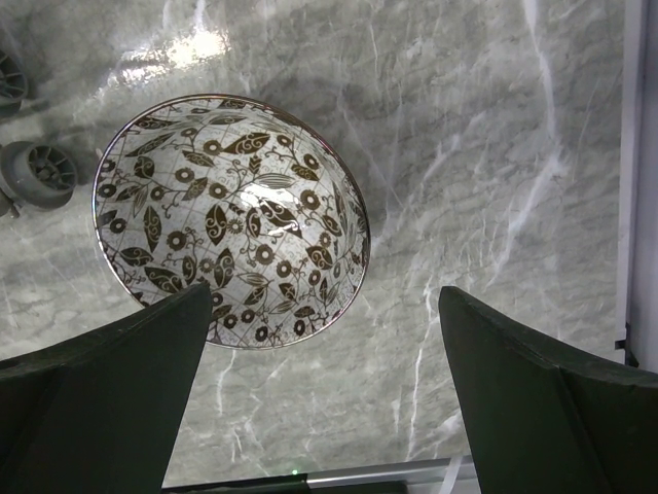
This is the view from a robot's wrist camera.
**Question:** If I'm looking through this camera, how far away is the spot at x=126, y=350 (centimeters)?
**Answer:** around 9.3 cm

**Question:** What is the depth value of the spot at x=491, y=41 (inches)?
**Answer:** around 7.1 in

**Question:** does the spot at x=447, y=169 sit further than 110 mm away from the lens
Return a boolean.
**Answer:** true

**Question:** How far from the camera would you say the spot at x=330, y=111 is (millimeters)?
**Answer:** around 198 mm

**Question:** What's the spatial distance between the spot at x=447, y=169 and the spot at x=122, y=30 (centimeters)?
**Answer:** around 17.1 cm

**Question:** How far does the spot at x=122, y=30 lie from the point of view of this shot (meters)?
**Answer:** around 0.188 m

